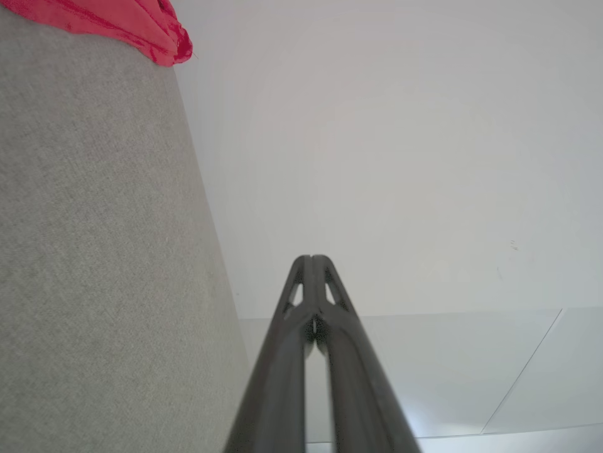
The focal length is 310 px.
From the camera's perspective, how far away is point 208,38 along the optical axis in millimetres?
467

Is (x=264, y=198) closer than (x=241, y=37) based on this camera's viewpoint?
No

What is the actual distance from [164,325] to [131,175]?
0.135 meters

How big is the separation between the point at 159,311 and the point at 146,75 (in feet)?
0.691

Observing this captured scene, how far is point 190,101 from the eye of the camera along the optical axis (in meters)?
0.524

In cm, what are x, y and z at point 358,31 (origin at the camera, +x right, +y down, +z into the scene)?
(8.5, -29.2, 44.9)

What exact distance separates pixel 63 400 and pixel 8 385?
39 millimetres

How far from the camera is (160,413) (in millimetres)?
276

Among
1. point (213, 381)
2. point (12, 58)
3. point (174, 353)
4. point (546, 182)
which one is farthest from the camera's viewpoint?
point (546, 182)

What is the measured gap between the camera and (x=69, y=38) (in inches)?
7.20

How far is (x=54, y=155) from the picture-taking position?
0.172 m

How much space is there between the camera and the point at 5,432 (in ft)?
0.473

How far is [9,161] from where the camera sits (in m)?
0.146

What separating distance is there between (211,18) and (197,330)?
0.438 m

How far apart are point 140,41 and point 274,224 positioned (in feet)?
1.484

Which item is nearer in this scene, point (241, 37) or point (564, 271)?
point (241, 37)

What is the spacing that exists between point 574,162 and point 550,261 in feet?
0.785

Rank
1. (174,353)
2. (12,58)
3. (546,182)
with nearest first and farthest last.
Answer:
(12,58)
(174,353)
(546,182)

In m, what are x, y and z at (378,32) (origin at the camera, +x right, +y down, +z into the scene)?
(0.115, -0.291, 0.448)

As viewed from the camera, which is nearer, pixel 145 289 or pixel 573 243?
pixel 145 289

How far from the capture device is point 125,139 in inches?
9.31

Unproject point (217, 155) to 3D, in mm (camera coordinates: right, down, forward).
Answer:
(-159, -133, 583)

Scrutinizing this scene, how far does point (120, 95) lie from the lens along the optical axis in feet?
0.763
